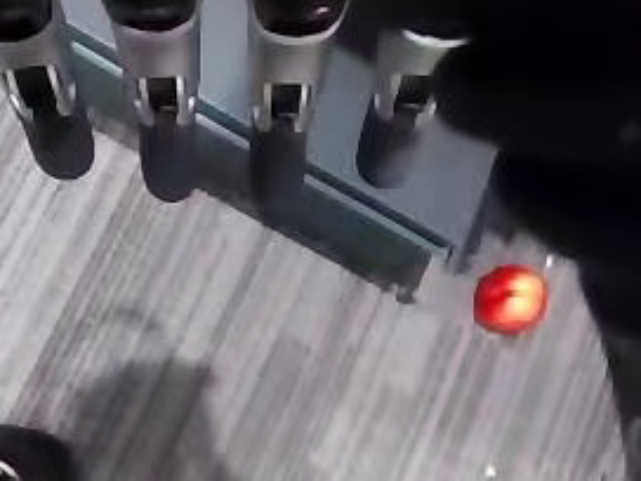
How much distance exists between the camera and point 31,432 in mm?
533

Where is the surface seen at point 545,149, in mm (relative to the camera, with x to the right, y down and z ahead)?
(23, -9, 79)

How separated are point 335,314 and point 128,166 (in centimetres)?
22.3

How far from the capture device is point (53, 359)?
0.552 meters

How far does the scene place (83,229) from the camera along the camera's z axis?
58.7cm

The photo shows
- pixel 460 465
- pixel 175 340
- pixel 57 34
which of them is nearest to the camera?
pixel 57 34

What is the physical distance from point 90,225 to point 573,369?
479 millimetres

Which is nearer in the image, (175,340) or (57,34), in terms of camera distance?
(57,34)

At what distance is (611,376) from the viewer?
0.324ft

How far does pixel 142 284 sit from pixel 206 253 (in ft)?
0.204

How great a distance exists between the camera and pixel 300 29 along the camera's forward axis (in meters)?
0.137

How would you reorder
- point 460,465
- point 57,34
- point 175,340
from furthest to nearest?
point 460,465 > point 175,340 > point 57,34

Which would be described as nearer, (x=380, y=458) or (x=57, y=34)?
(x=57, y=34)

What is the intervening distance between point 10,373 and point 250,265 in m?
0.222

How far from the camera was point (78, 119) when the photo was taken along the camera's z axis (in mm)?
159

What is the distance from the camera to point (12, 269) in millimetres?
559

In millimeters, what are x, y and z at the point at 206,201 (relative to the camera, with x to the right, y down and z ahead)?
(-100, -33, 630)

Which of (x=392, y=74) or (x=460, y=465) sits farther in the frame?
(x=460, y=465)

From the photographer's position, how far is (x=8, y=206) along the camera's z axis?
57.0 cm

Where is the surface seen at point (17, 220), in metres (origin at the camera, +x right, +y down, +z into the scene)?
(-0.246, -0.017, 0.569)

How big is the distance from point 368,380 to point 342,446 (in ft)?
0.212

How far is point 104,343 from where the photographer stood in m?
0.570

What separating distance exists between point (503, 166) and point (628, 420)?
42 mm
